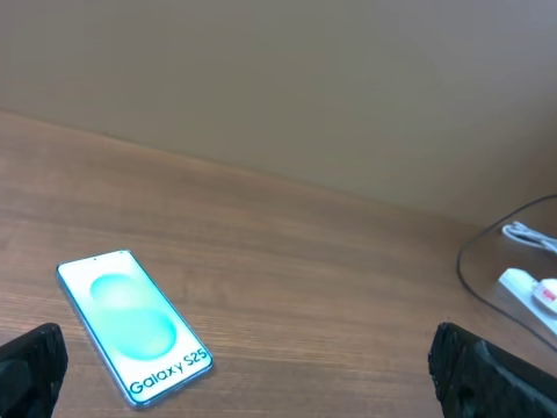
Is the camera more than 100 cm away from pixel (92, 40)? Answer yes or no.
No
Guess how far pixel (194, 119) is from the lens.
About 58.4 cm
Say how far pixel (194, 119) is from pixel (190, 89).
About 4.6 cm
depth from camera for pixel (420, 67)
About 62.5 cm
How far off is pixel (21, 402) from whoever took this picture?
About 7.6 cm
